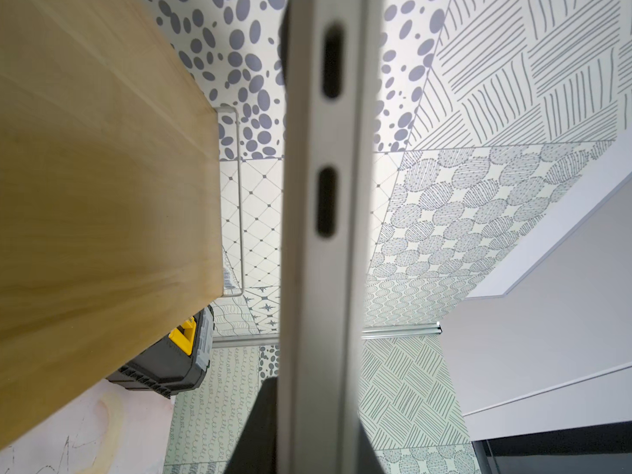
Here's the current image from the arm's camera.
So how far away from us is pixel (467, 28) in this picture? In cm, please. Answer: ~33.1 centimeters.
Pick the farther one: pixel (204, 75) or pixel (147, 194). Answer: Pixel (204, 75).
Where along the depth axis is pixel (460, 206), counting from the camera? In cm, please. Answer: ~57.7 centimeters.
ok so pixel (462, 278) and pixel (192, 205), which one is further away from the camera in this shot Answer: Pixel (462, 278).
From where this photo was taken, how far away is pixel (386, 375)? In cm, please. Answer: ~105.0 centimeters.
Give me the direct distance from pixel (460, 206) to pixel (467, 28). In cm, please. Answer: ~31.5 centimeters.
